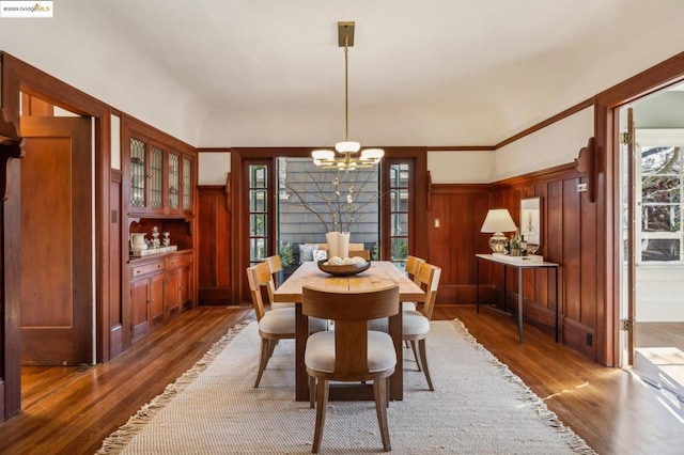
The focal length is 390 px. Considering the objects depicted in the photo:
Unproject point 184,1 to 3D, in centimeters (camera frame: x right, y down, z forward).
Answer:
(-114, -164, 280)

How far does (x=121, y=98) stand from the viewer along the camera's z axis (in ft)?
12.1

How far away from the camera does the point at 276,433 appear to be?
2209mm

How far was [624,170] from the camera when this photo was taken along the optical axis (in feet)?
10.6

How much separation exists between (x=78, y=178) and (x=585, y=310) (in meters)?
4.60

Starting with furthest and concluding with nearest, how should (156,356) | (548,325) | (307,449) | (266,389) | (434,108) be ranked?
(434,108), (548,325), (156,356), (266,389), (307,449)

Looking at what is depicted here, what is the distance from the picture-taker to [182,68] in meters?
4.10

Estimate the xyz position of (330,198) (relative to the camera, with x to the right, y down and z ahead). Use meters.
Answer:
(-0.25, -0.67, 8.73)

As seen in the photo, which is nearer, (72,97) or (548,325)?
(72,97)

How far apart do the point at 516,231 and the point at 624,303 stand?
64.0 inches

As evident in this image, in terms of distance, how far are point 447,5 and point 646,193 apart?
3703mm

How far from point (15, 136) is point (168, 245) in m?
2.96

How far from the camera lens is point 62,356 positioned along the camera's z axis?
10.6 feet

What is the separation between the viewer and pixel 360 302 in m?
1.92

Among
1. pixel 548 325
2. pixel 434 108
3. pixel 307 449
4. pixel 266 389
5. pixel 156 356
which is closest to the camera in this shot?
pixel 307 449

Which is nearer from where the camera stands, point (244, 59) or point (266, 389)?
point (266, 389)

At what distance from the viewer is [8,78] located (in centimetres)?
238

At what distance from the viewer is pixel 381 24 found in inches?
124

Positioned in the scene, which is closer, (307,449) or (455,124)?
(307,449)

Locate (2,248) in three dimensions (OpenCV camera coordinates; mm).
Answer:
(-2057, 126, 2338)

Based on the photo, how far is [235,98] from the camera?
16.7 feet

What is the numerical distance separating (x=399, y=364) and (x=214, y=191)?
4.06m

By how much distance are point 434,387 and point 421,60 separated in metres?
3.05
